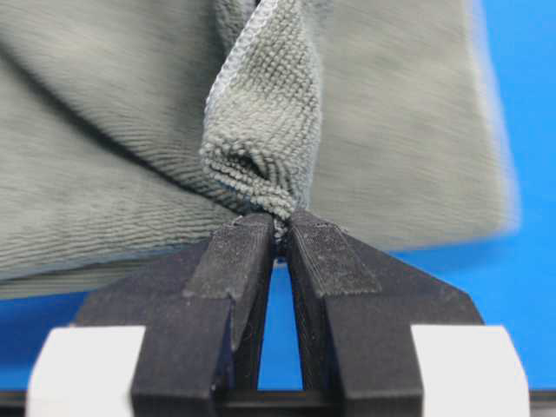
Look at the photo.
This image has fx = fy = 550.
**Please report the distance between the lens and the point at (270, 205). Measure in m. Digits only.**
0.15

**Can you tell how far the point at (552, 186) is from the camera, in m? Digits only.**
0.19

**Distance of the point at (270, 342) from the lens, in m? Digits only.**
0.18

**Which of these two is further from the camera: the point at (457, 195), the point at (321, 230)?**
point at (457, 195)

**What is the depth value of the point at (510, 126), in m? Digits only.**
0.19

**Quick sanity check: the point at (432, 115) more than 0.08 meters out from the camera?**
yep

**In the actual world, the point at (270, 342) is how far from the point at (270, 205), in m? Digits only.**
0.06

